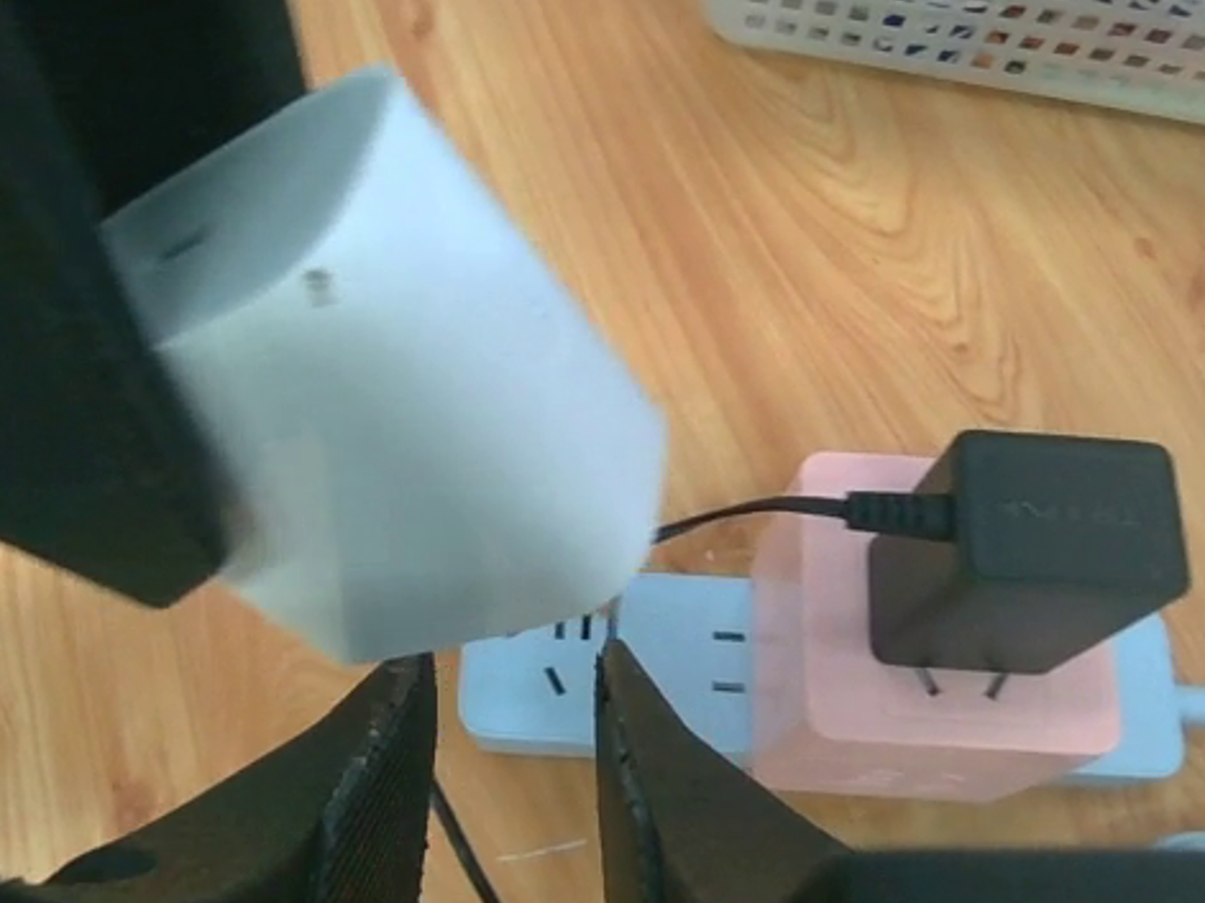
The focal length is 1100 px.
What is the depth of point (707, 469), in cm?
31.6
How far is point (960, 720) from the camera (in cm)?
20.2
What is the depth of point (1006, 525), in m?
0.165
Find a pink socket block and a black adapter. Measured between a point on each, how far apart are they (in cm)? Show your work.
Pink socket block: pixel (873, 730), depth ≈ 20.2 cm
Black adapter: pixel (1060, 564), depth ≈ 16.2 cm
Difference across the image ≈ 3.6 cm
Depth difference = 20.2 - 16.2 = 4.0 cm
Distance = √(difference across the image² + depth difference²) = √(3.6² + 4.0²) = 5.4 cm
